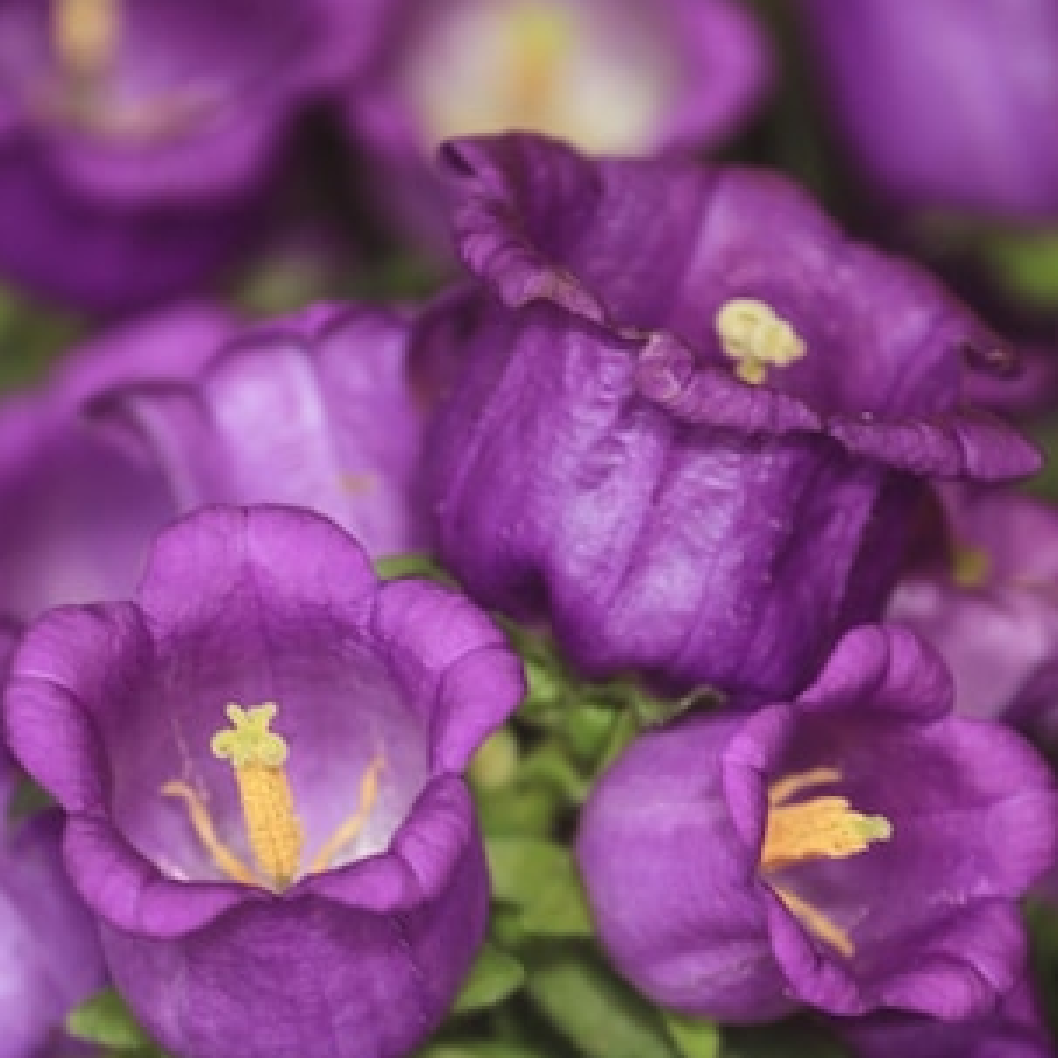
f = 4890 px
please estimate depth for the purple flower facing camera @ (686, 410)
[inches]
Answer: 16.5 in.
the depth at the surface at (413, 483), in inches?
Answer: 18.2 in.
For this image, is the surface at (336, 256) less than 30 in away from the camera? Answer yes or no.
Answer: Yes.
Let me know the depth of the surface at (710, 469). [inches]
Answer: 16.8 in.
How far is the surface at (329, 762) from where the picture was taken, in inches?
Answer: 17.6 in.
